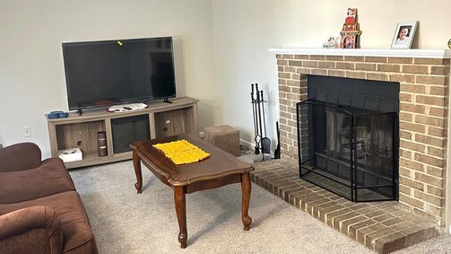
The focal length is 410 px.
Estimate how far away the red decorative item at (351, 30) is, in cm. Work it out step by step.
Edges: (351, 7), (349, 49)
Real span ≈ 33.2 cm
Span in pixels = √((351 − 349)² + (49 − 7)²) = 42 px
Depth = focal length × real span ÷ span in pixels = 410 × 33.2 ÷ 42 = 324.1 cm
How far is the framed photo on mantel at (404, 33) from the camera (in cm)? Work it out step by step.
Edges: (417, 21), (391, 48)
Real span ≈ 26.0 cm
Span in pixels = √((417 − 391)² + (48 − 21)²) = 37 px
Depth = focal length × real span ÷ span in pixels = 410 × 26.0 ÷ 37 = 288.1 cm
